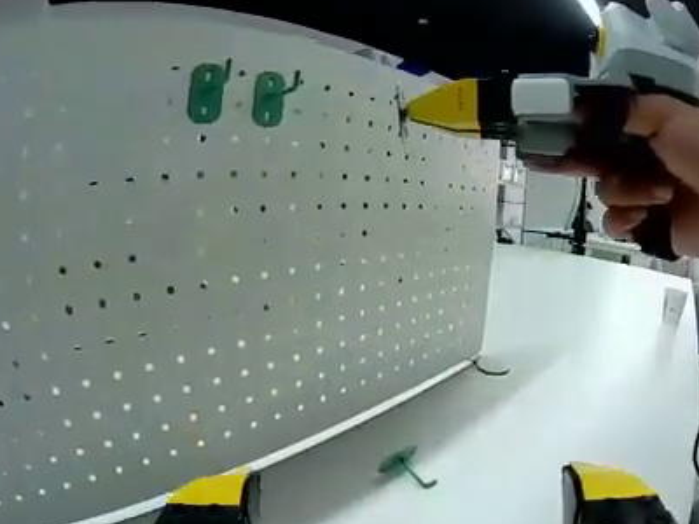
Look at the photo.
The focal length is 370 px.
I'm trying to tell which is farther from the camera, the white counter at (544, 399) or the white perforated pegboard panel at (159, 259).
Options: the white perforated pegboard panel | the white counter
the white counter
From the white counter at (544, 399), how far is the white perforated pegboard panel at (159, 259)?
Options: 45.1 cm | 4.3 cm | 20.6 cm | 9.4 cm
45.1 cm
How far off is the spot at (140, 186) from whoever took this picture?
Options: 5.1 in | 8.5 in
8.5 in
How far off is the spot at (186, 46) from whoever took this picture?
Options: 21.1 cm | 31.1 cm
21.1 cm
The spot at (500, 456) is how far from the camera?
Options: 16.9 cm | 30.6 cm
30.6 cm
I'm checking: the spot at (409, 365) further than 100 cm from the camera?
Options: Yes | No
No
